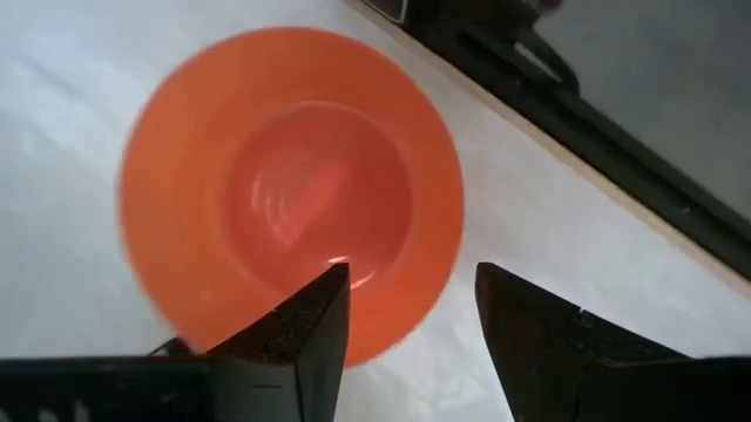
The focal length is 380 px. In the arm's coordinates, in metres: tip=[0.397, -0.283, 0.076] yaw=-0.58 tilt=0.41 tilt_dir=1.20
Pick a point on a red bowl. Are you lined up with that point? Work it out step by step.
Red bowl: pixel (293, 186)
Going straight down, the gripper lands at: (414, 260)
Offset right in the image ≈ -0.061 m
Offset up in the image ≈ 0.038 m
Image right, in the arm's axes = (cos(yaw), sin(yaw)) = (cos(-0.58), sin(-0.58)) = (0.836, -0.548)
Image up, in the arm's axes = (-sin(yaw), cos(yaw)) = (0.548, 0.836)
Move = offset right × image right + offset up × image up = -0.061 × (0.836, -0.548) + 0.038 × (0.548, 0.836) = (-0.030, 0.065) m
Goal = tip + move = (0.397, -0.283) + (-0.030, 0.065) = (0.367, -0.218) m
Length of the move = √((-0.030)² + 0.065²) = 0.072 m
Lined up (within 0.02 m)? 0.072 ≥ 0.02, so no
